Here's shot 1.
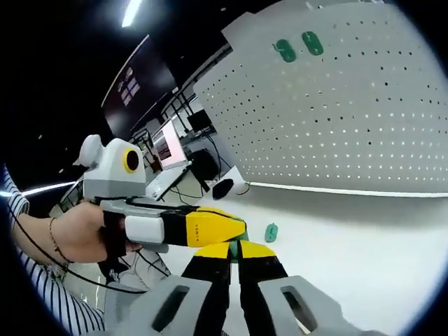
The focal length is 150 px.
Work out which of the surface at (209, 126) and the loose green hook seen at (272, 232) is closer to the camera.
the loose green hook seen at (272, 232)
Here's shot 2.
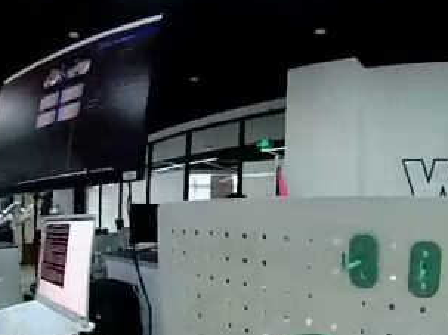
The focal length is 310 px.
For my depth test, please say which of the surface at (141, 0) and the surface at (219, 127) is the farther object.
the surface at (219, 127)
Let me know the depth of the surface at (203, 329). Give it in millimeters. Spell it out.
three hundred fifty millimetres
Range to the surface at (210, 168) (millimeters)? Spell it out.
four thousand six hundred nine millimetres
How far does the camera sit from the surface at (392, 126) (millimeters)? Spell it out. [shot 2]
two thousand four hundred ninety-nine millimetres
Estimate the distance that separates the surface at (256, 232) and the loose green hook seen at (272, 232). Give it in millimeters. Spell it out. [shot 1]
forty-three millimetres
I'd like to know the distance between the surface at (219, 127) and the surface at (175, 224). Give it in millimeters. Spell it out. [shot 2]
four thousand two hundred ten millimetres
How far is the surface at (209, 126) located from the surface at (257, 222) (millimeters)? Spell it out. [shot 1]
two thousand seven hundred forty-eight millimetres
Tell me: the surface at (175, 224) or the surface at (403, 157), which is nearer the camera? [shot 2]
the surface at (175, 224)
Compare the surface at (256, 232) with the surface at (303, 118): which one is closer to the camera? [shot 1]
the surface at (303, 118)
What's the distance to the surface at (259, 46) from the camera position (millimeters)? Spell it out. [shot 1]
one hundred ninety-six millimetres
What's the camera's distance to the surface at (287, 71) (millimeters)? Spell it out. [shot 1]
two hundred six millimetres
